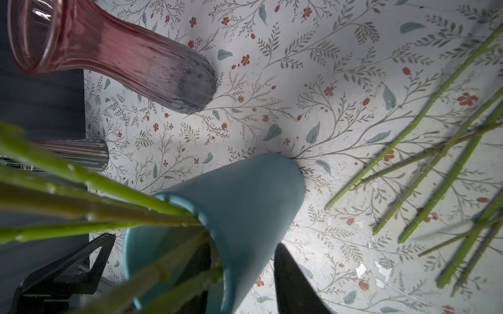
[request] how much to nudge the hand left or right for the thick green stem at [346, 188]
(1) left 13.6 cm
(2) right 13.6 cm
[reply] 2
[request] how much further forward from the gripper tips to the thick green stem at [346, 188]
(1) 13.0 cm
(2) 6.5 cm
[reply] 1
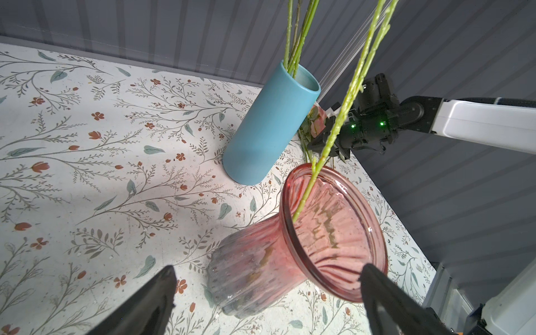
[request] how much to nudge the hand left or right for the pink vase at [347, 233]
(1) left 7.3 cm
(2) right 7.3 cm
[reply] 2
[request] how much further forward from the gripper tips to the blue vase at [287, 97]
(1) 36.4 cm
(2) 20.3 cm
[reply] 2
